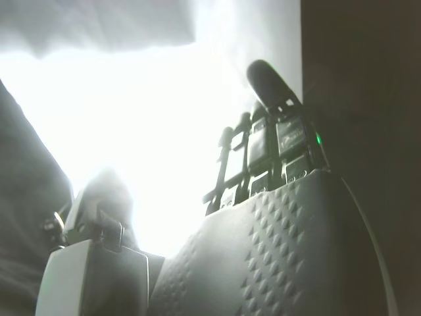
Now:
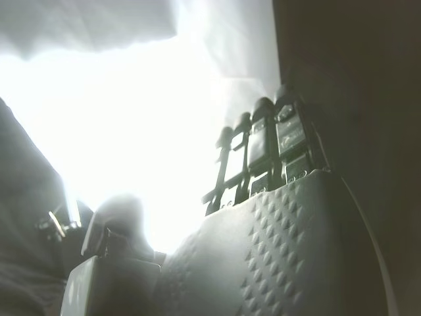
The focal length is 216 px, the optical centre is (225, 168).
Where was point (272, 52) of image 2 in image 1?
[297, 62]
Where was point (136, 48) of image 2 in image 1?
[152, 51]
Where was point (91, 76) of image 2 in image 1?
[104, 78]
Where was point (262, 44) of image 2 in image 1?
[288, 53]
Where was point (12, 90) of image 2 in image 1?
[22, 88]
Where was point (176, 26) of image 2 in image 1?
[195, 31]
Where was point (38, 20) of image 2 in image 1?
[53, 19]
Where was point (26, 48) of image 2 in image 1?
[40, 46]
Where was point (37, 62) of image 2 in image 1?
[50, 61]
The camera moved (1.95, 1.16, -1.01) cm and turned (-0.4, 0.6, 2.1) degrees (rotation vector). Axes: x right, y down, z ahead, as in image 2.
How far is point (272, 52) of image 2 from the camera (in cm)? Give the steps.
In image 1: (297, 62)
Lens distortion: small
Without the rotation = (297, 62) rotated by (0.4, -0.6, -2.1) degrees = (291, 58)
Parallax in x = 291 - 272 = 19 px
Pixels from centre = 291 - 225 = 66 px
Depth = (focal length * move right - pixels from centre * move ahead) / parallax = (216 * 1.95 - 66 * (-1.01)) / 19 = (421.2 - (-66.66)) / 19 = 487.86 / 19 = 25.7 cm
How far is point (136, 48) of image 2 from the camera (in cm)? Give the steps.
In image 1: (152, 51)
Lens distortion: small
Without the rotation = (152, 51) rotated by (0.4, -0.6, -2.1) degrees = (145, 51)
Parallax in x = 145 - 136 = 9 px, too small to triangulate
Depth by eye ~ 35.9 cm
